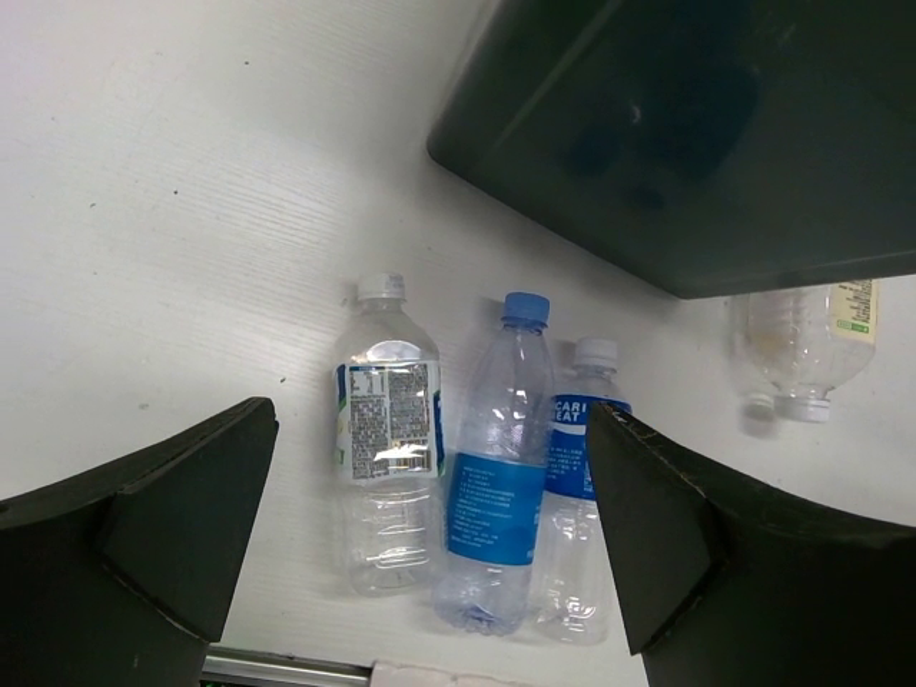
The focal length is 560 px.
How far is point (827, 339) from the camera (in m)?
0.434
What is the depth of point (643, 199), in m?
0.340
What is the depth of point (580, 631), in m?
0.370
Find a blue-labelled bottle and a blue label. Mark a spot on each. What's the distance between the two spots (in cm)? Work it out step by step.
Blue-labelled bottle: at (574, 593), depth: about 39.0 cm
Blue label: at (494, 497), depth: about 35.5 cm
Gap across the image: about 9.7 cm
Depth gap = 39.0 - 35.5 = 3.5 cm
Distance = sqrt(gap across the image^2 + depth gap^2) = sqrt(9.7^2 + 3.5^2) = 10.3 cm
